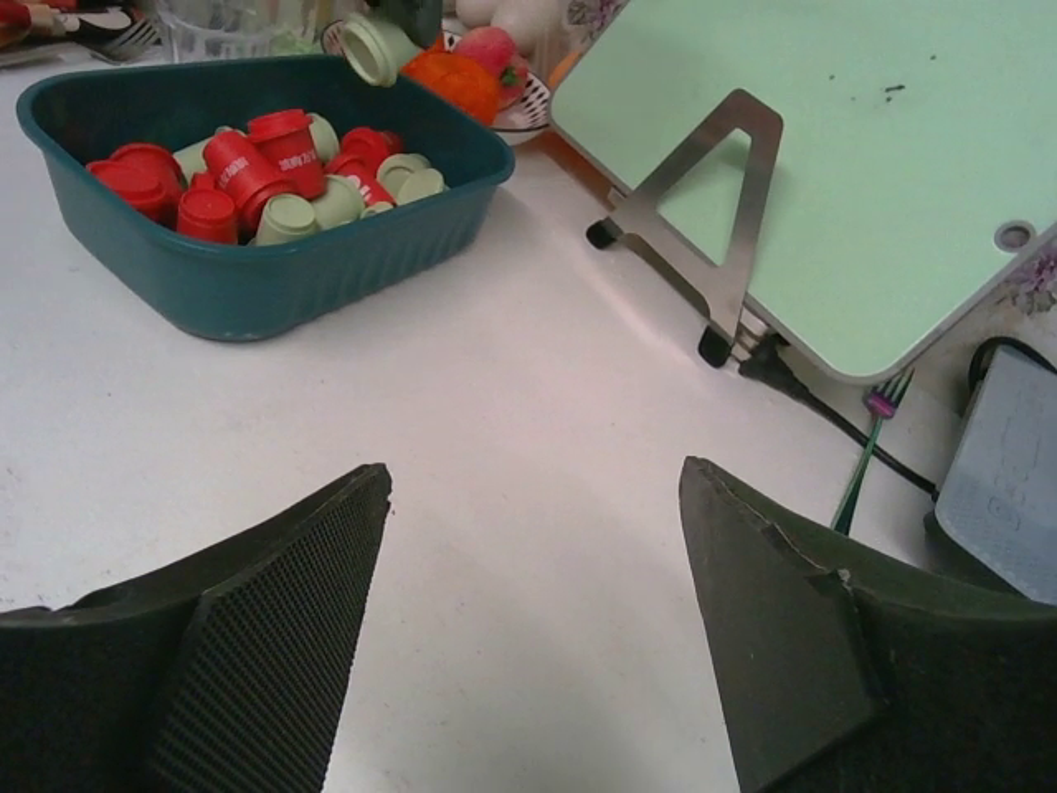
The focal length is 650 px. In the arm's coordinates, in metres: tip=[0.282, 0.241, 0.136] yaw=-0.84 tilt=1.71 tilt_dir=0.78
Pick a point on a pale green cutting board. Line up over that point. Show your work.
Pale green cutting board: at (897, 185)
Spot straight below the gripper: (408, 704)
Gap right in the picture ≈ 0.223 m
Gap up in the picture ≈ 0.270 m
Picture right, in the arm's axes = (cos(yaw), sin(yaw)) = (cos(-0.84), sin(-0.84)) = (0.667, -0.745)
Picture up, in the arm's axes = (-sin(yaw), cos(yaw)) = (0.745, 0.667)
Move = gap right × picture right + gap up × picture up = 0.223 × (0.667, -0.745) + 0.270 × (0.745, 0.667) = (0.350, 0.014) m
Target = tip + move = (0.282, 0.241) + (0.350, 0.014) = (0.632, 0.255) m
Distance to move = √(0.350² + 0.014²) = 0.350 m
Lined up already (within 0.02 m)? 0.350 ≥ 0.02, so no
